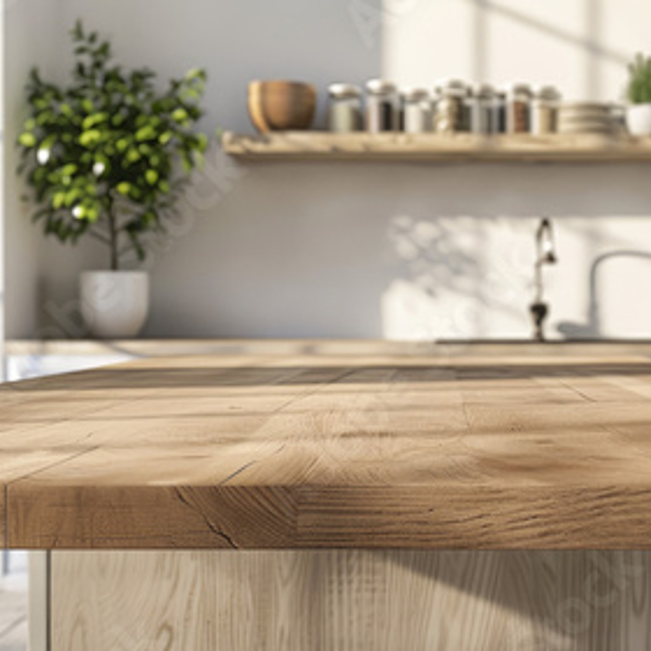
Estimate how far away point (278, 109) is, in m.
3.357
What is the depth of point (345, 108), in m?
3.400
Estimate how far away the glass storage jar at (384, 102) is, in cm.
339.1
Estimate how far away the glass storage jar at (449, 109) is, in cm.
336.1
